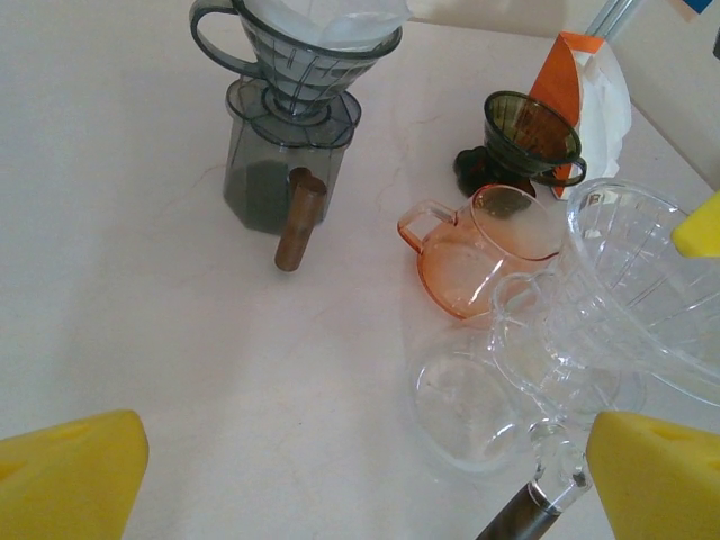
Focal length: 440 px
On which side of the jug near [478, 253], left or right as the camera sees it, should a brace go so it doesn't tip when the gripper pulls it sideways?
A) left B) right
=> A)
To narrow the gap between the filter near [327, 17] and the jug near [478, 253] by nudging only the jug near [478, 253], which side of the jug near [478, 253] do you touch, right or left, in the camera's view?
A) left B) right
=> B)
Suppose the gripper picks items starting from the bottom of the frame and working up. Which of the jug near [478, 253] or the filter near [327, 17] does it pick second?
A) the jug B) the filter
=> B)
